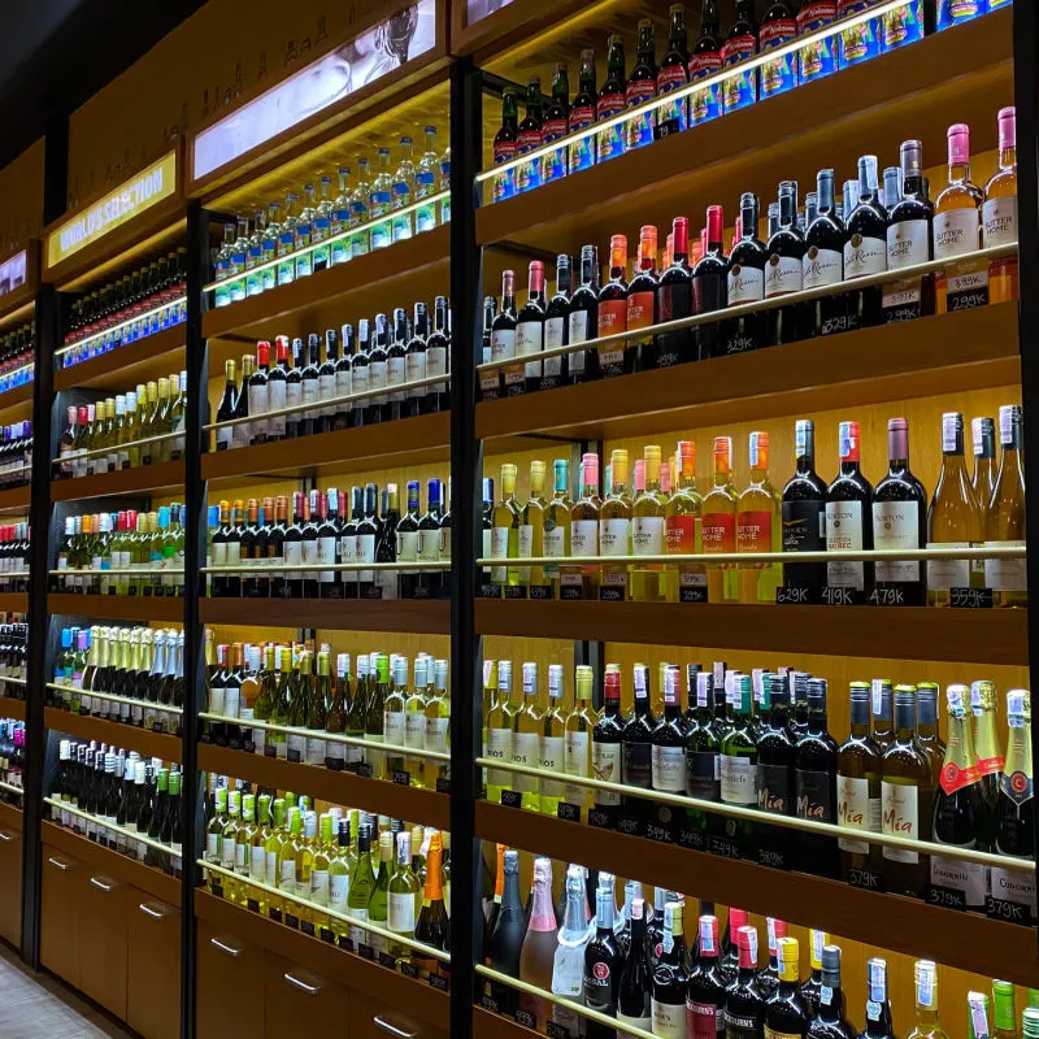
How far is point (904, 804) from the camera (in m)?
1.689
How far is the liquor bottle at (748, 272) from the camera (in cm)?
199.6
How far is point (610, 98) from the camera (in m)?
2.312
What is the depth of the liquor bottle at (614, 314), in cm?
222.1
